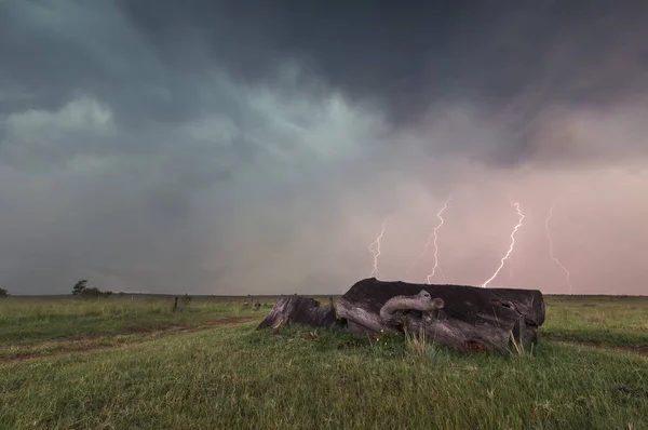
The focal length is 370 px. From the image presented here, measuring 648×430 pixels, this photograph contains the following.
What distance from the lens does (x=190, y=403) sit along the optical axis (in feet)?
18.5

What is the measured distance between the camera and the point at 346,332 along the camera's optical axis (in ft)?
42.3

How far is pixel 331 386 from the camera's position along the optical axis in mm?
6184

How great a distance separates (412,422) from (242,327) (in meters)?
14.6

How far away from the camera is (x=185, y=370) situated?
25.2ft

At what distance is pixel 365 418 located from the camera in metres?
4.72

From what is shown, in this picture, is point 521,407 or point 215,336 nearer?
point 521,407

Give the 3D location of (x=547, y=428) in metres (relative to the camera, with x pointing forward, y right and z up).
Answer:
(4.37, 2.61, -2.49)

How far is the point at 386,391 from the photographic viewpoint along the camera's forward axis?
5.84 metres

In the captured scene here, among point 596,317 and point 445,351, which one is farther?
point 596,317

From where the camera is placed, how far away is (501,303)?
35.4 ft

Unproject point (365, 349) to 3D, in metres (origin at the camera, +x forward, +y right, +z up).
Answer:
(9.89, 1.10, -3.56)

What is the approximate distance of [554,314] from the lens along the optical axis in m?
29.9

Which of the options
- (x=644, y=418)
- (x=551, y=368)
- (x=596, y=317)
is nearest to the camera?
(x=644, y=418)

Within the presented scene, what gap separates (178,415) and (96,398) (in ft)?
6.53

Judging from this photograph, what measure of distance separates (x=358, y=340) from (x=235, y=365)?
4229 mm

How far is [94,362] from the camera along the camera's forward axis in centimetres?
957

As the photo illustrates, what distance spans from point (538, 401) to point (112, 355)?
1083cm

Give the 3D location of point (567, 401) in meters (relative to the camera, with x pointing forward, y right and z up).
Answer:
(5.21, 3.39, -2.60)

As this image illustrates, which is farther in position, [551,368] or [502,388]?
[551,368]

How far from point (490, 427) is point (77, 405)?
6.05 m

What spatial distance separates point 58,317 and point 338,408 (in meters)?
28.8

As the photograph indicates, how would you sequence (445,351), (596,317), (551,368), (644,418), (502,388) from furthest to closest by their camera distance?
(596,317), (445,351), (551,368), (502,388), (644,418)
